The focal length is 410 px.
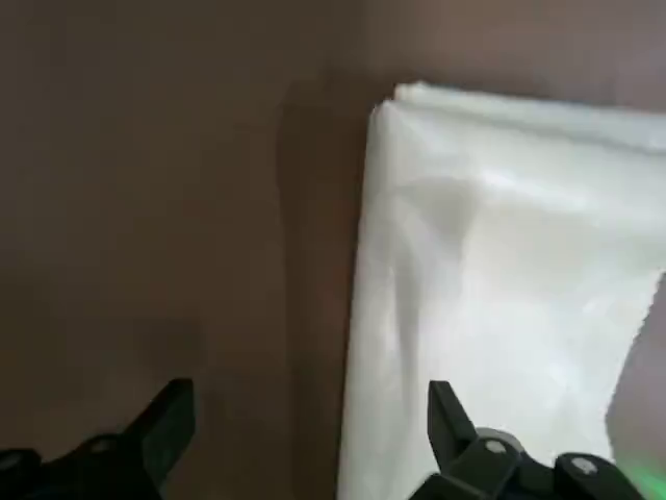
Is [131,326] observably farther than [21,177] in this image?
Yes

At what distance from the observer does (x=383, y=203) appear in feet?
0.550

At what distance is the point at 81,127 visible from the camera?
0.133 m

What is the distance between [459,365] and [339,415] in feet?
0.226

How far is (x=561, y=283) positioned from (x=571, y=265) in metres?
0.011

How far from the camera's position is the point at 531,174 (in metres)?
0.175

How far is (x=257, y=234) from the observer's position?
0.170m

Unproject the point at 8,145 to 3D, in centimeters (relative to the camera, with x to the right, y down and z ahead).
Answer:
(-10.2, -3.5, 12.5)

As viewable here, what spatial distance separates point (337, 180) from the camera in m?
0.181

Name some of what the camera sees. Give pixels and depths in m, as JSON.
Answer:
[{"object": "cloth", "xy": [500, 271], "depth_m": 0.191}]

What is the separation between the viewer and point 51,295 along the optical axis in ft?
0.461

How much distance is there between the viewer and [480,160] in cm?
16.9

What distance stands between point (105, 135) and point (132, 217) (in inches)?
1.14

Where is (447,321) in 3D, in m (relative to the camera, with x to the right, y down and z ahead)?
(0.054, 0.031, 0.192)

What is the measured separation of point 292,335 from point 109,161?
105 mm

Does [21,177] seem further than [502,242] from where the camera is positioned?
No

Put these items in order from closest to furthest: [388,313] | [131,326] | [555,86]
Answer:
[131,326]
[388,313]
[555,86]

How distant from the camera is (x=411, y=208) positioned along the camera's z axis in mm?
171
